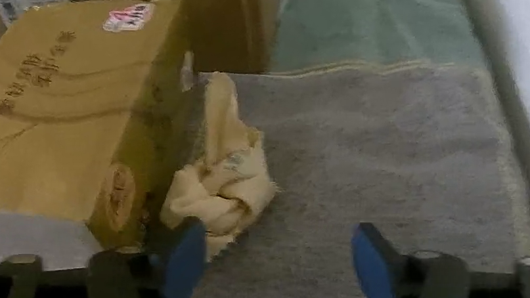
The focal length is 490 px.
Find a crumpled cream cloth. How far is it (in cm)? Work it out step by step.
Location: (225, 186)
Edge pixels: (198, 159), (276, 187)
Size in the image = sqrt((276 - 198)**2 + (187 - 159)**2) = 83 px
Physical size ~ 3.4 cm
Depth = focal length * physical size / size in the image = 490 * 3.4 / 83 = 20.1 cm
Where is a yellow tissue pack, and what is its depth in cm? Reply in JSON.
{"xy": [54, 126], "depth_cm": 16.3}
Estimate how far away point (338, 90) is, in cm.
25.3
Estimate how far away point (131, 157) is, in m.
0.168
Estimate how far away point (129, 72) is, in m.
0.184
